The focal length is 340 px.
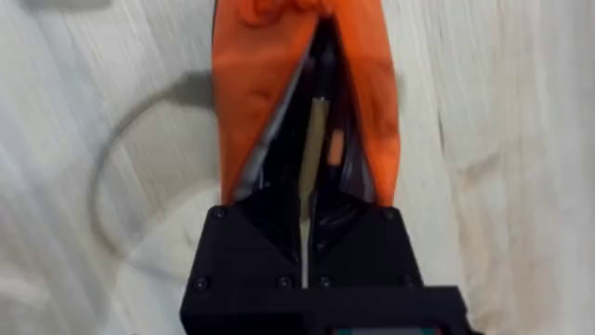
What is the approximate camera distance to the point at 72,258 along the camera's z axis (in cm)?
25.2

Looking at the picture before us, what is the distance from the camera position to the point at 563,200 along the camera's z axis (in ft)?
0.986

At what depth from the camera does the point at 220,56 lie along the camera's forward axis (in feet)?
0.613

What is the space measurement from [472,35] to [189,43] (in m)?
0.205

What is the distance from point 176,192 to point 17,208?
4.26 inches

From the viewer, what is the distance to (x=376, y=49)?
177mm

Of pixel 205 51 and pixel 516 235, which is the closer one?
pixel 205 51

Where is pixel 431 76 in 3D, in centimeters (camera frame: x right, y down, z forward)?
(9.8, -6.4, 25.6)

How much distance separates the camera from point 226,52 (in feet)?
0.586

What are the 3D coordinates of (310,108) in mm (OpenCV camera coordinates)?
(5, -29, 183)

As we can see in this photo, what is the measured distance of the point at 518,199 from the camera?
294mm

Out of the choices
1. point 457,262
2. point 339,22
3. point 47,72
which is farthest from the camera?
point 457,262

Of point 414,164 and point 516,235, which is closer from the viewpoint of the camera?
point 414,164

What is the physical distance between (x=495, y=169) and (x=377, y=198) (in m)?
0.161

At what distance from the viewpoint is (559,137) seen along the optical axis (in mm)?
284

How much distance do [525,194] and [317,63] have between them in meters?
0.232

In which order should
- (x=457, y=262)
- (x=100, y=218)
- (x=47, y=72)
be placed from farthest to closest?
(x=457, y=262)
(x=100, y=218)
(x=47, y=72)

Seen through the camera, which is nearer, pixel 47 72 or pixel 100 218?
pixel 47 72

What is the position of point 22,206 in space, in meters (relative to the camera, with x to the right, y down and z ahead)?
(-0.196, 0.031, 0.238)

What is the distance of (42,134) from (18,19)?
73 millimetres

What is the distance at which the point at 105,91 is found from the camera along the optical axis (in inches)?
8.98

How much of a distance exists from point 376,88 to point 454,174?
142 mm

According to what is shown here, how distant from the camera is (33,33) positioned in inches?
8.44
